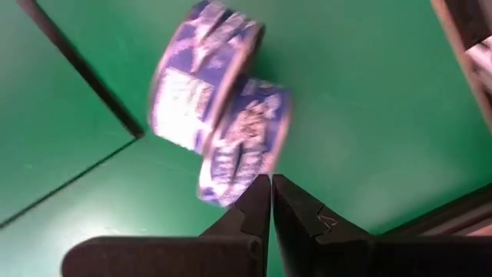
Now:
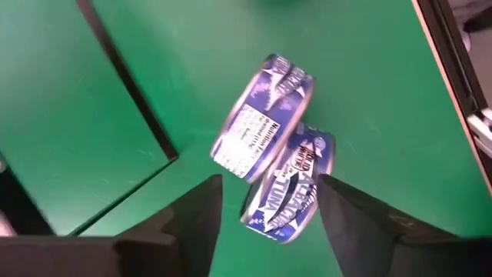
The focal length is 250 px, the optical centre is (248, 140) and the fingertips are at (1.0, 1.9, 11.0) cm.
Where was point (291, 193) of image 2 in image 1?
[238, 165]
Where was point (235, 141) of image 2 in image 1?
[167, 113]
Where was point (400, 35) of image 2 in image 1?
out of view
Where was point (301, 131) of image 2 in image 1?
[250, 90]
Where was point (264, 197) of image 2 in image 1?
[211, 171]
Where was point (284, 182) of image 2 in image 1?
[231, 152]
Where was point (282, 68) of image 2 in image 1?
[212, 17]
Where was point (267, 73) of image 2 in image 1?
[189, 26]
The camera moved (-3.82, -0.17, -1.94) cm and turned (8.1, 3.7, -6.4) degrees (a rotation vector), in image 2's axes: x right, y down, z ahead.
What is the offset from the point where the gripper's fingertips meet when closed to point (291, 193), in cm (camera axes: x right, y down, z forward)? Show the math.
Same point in image 1: (238, 165)
Lens distortion: small
Corrected for the turn = (238, 165) rotated by (-8.1, -3.7, 6.4) degrees = (217, 199)
Disparity in x = 217 − 291 = -74 px
Pixels from centre = 217 − 248 = -31 px
Depth = (focal length × move right − pixels from centre × move ahead) / disparity = (250 × (-3.82) − (-31) × (-1.94)) / (-74) = (-955 − 60.14) / (-74) = -1015.14 / (-74) = 13.7 cm
Right of the camera = (x − centre x) × depth / focal length = (291 − 248) × 13.7 / 250 = 2.4 cm
Down from the camera = (y − centre y) × depth / focal length = (193 − 140) × 13.7 / 250 = 2.9 cm
Offset = (right, down, depth) − fingertips = (2.4, 2.9, 13.7) − (1.0, 1.9, 11.0) = (1.4, 1.0, 2.7) cm
Is that point where the fingertips would close? no
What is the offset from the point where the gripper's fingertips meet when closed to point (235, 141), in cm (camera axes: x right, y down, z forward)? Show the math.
Same point in image 1: (167, 113)
Lens distortion: small
Corrected for the turn = (167, 113) rotated by (-8.1, -3.7, 6.4) degrees = (151, 138)
Disparity in x = 151 − 235 = -84 px
Pixels from centre = 151 − 248 = -97 px
Depth = (focal length × move right − pixels from centre × move ahead) / disparity = (250 × (-3.82) − (-97) × (-1.94)) / (-84) = (-955 − 188.18) / (-84) = -1143.18 / (-84) = 13.6 cm
Right of the camera = (x − centre x) × depth / focal length = (235 − 248) × 13.6 / 250 = -0.7 cm
Down from the camera = (y − centre y) × depth / focal length = (141 − 140) × 13.6 / 250 = 0.1 cm
Offset = (right, down, depth) − fingertips = (-0.7, 0.1, 13.6) − (1.0, 1.9, 11.0) = (-1.7, -1.8, 2.6) cm
Is that point where the fingertips would close? no
